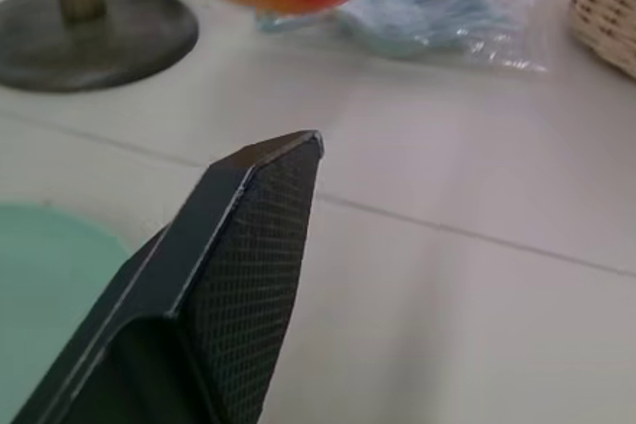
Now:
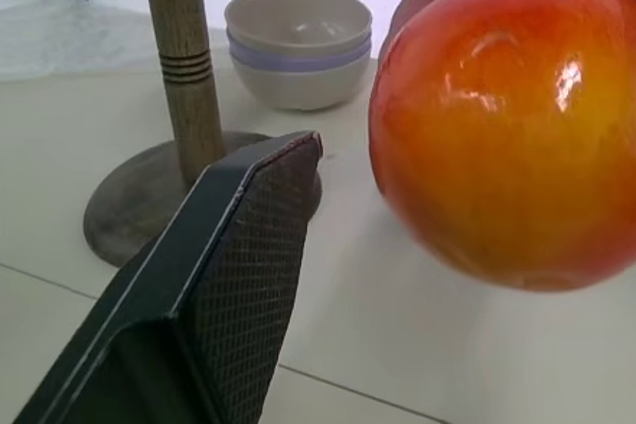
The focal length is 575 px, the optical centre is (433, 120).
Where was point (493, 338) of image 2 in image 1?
[338, 135]
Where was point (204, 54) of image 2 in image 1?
out of view
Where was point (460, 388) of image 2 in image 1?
hidden
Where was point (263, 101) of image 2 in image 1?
out of view
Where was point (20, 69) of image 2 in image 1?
out of view
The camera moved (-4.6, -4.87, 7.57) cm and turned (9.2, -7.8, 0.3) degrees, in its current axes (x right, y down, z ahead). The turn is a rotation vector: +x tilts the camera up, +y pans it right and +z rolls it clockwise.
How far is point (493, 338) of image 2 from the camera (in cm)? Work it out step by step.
In image 1: (338, 135)
Lens distortion: small
Without the rotation = (338, 135) rotated by (-9.2, 7.8, -0.3) degrees = (417, 228)
Disparity in y = 228 - 338 = -110 px
Pixels from centre = 228 - 120 = 108 px
Depth = (focal length * move down - pixels from centre * move ahead) / disparity = (575 * (-4.87) - 108 * 7.57) / (-110) = (-2800.25 - 817.56) / (-110) = -3617.81 / (-110) = 32.9 cm
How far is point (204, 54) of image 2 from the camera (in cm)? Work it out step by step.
In image 1: out of view, so can't triangulate
Estimated depth ≈ 35.4 cm
